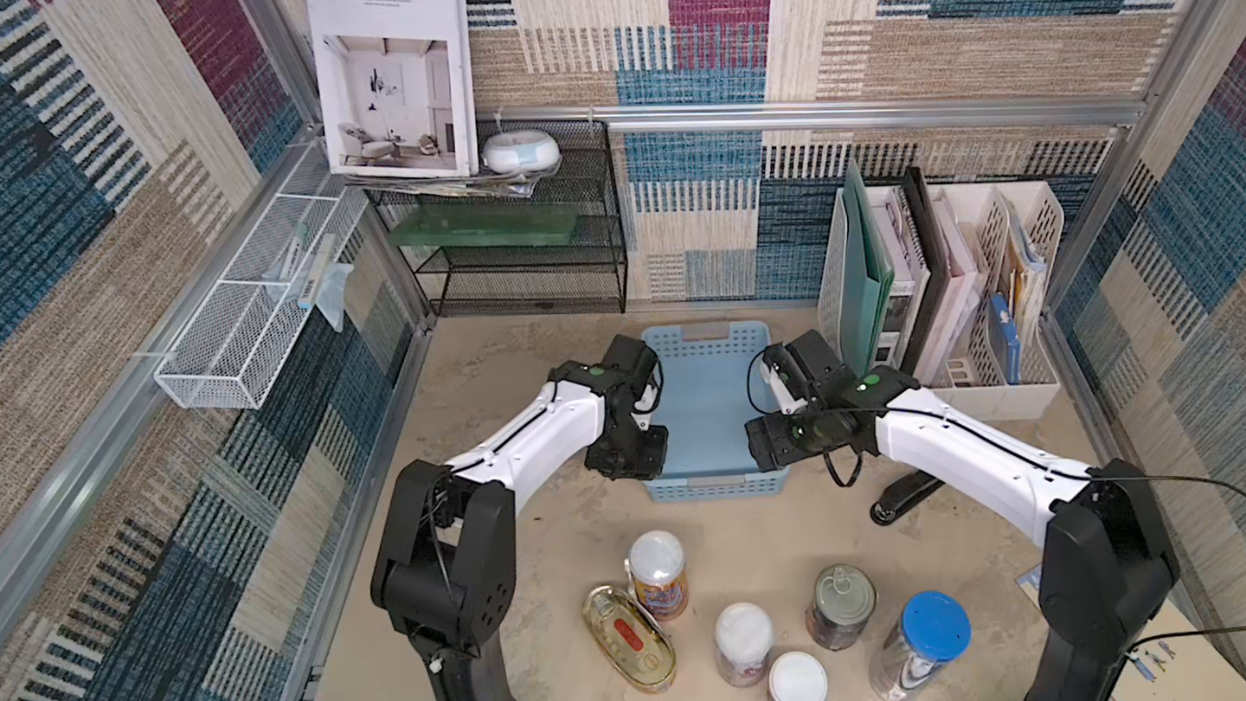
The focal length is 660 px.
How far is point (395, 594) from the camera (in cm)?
50.5
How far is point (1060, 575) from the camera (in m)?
0.489
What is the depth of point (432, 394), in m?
1.118
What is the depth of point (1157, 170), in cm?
97.2
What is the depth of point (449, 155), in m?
0.822
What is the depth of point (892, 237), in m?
0.975
